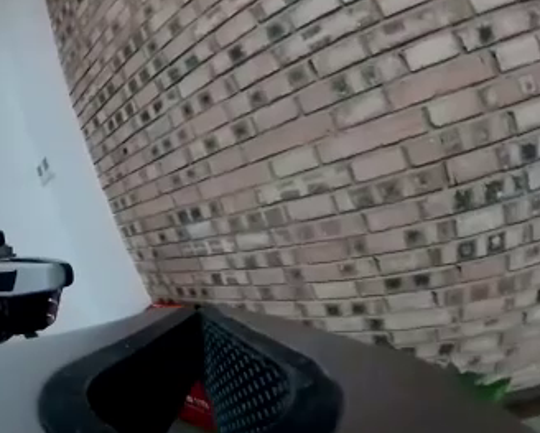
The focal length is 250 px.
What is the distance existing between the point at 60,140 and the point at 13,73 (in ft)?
1.409

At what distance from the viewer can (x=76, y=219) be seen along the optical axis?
0.879 meters

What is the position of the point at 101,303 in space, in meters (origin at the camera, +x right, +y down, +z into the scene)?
(-0.739, 0.426, 0.947)

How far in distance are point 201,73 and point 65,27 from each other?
33.82 inches

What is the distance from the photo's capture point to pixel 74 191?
869 millimetres

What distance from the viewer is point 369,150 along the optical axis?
1.770 feet

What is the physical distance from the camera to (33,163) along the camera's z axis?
31.24 inches

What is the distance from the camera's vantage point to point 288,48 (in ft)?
1.653

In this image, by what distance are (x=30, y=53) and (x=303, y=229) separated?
142.0 centimetres

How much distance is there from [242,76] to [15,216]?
1079mm

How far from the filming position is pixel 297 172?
615mm

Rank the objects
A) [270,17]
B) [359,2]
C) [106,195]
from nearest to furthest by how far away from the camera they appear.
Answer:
[359,2], [270,17], [106,195]

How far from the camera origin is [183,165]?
0.728 m

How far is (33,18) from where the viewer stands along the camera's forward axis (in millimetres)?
636

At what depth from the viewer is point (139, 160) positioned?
79.2 cm

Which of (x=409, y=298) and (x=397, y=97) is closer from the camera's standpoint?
(x=397, y=97)

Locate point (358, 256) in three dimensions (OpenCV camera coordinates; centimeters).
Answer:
(22.1, 10.0, 64.0)

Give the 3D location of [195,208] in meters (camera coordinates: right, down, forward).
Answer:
(-0.238, -0.024, 0.774)

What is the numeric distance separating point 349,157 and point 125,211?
867mm

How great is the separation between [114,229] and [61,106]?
643 millimetres

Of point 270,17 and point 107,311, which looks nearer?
point 270,17

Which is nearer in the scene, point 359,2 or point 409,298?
point 359,2

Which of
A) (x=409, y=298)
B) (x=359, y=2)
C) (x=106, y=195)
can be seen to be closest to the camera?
(x=359, y=2)
